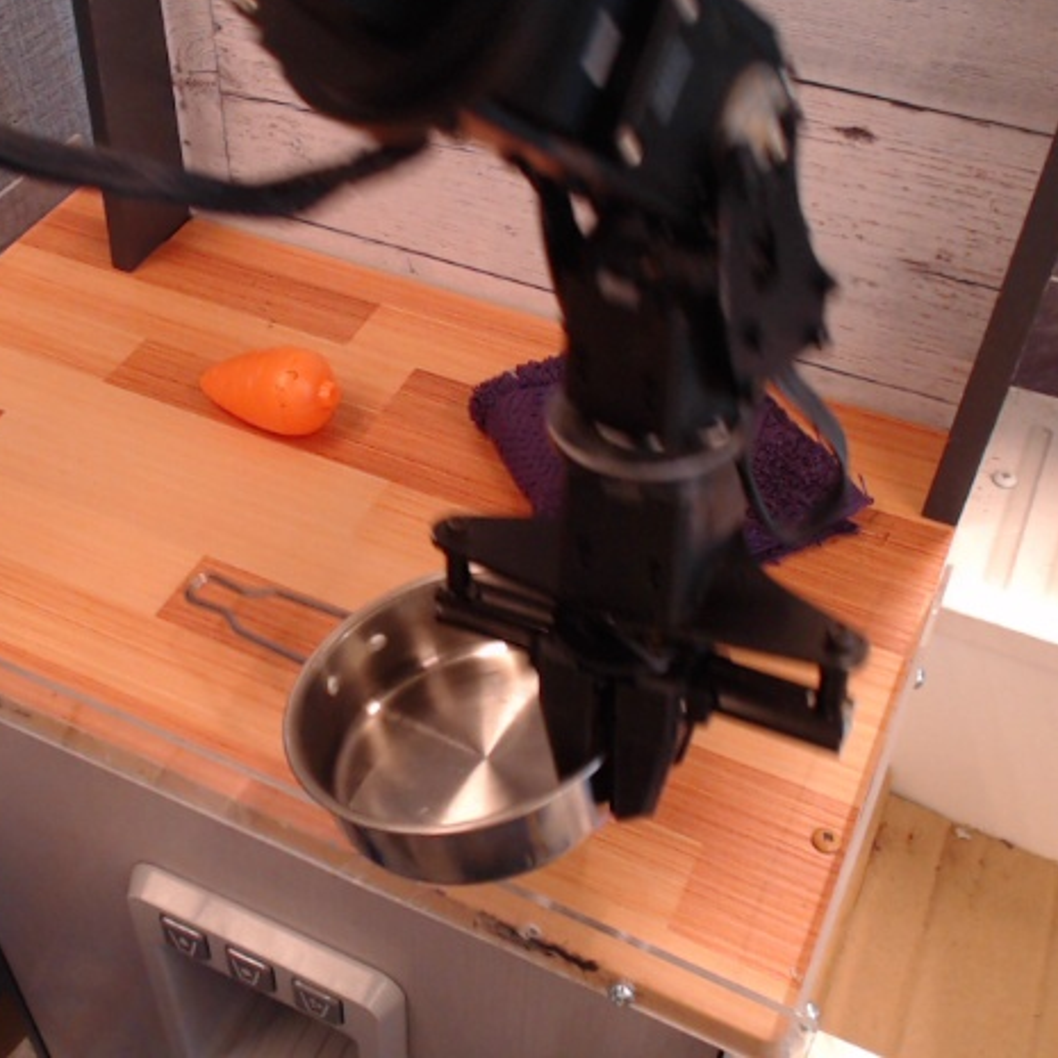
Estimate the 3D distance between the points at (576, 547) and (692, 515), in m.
0.03
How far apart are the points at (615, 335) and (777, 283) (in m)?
0.03
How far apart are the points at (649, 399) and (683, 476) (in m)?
0.02
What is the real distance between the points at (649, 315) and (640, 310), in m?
0.002
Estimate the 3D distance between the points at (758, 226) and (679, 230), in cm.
3.3
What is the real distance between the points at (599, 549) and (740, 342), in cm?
6.1
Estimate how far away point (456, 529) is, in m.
0.33
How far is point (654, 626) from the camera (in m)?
0.30
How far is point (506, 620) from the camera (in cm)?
33.8
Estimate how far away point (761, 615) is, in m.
0.30
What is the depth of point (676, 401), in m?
0.27
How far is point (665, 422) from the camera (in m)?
0.27
